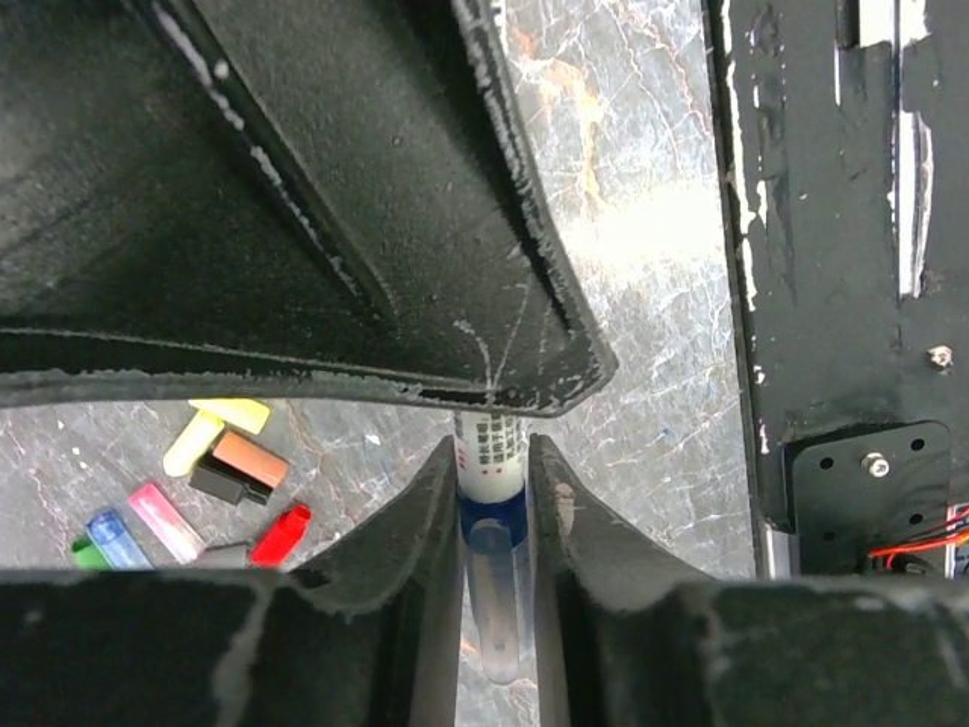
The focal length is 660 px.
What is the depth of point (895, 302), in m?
0.267
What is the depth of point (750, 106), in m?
0.240
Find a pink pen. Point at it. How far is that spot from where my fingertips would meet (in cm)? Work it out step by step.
Where the fingertips would meet: pixel (496, 447), depth ≈ 14.9 cm
Pink pen: pixel (149, 503), depth ≈ 29.0 cm
Ahead = object depth - fingertip depth = 29.0 - 14.9 = 14.1 cm
Right of the fingertips ≈ -15.7 cm
Down from the fingertips ≈ 4.3 cm
Straight-line distance = √(ahead² + right² + down²) = √(14.1² + (-15.7)² + 4.3²) = 21.5 cm
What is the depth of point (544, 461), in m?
0.120
